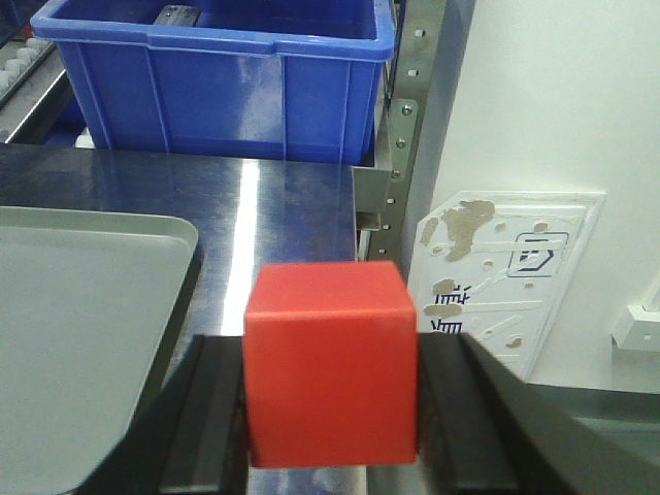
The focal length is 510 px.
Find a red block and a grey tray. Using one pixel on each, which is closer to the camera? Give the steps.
Red block: at (331, 339), depth: about 9.6 cm
Grey tray: at (93, 278), depth: about 39.6 cm
Compare the depths: 9.6 < 39.6
Closer: red block
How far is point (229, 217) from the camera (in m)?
0.484
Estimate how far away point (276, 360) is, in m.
0.096
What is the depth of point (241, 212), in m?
0.490
